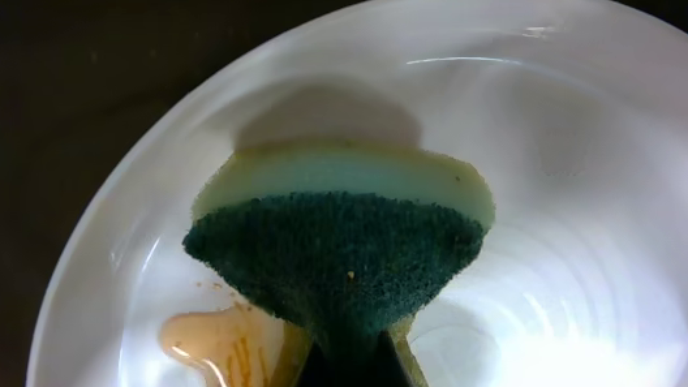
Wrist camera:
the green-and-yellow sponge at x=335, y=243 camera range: 8.3 cm
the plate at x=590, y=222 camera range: 11.3 cm
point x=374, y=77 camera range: 9.7 cm
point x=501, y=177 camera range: 11.0 cm
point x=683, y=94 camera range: 10.3 cm
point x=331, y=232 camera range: 8.4 cm
